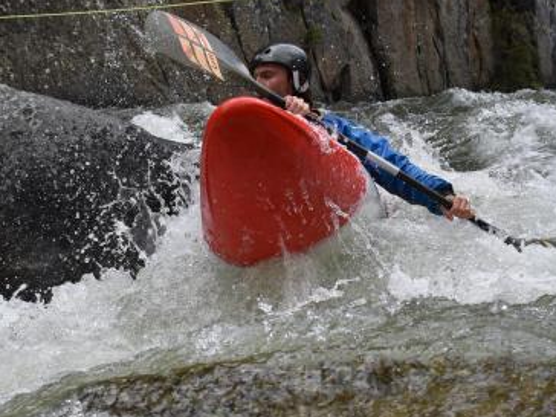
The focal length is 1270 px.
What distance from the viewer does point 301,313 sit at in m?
4.59

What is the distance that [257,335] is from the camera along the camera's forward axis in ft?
14.1

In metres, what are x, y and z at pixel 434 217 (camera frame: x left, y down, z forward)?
(-0.70, 0.04, 5.72)

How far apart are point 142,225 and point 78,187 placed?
336 millimetres

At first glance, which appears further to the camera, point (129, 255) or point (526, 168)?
point (526, 168)

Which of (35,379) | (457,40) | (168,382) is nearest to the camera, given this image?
(168,382)

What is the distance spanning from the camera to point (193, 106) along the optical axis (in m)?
8.25

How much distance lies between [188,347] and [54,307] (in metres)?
1.09

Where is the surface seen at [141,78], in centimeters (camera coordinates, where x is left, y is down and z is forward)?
(90, -85, 837)

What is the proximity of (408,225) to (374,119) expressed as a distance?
3.99 m

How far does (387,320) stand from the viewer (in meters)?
4.28

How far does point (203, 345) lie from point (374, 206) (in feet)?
5.12

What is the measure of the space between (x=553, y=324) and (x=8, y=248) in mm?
2504

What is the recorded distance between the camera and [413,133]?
9.14 metres

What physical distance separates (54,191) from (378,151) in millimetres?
1470

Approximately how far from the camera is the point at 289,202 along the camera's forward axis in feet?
17.0

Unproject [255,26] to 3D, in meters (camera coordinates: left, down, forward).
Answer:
(0.17, -1.35, 9.45)

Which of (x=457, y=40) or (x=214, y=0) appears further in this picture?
(x=457, y=40)

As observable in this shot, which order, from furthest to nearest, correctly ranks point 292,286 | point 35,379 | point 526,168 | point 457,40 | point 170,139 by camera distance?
point 457,40
point 526,168
point 170,139
point 292,286
point 35,379

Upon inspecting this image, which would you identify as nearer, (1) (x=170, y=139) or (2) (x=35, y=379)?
(2) (x=35, y=379)

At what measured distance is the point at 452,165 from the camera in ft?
27.7

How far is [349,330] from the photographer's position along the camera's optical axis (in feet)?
13.7

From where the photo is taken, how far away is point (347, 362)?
3.54m
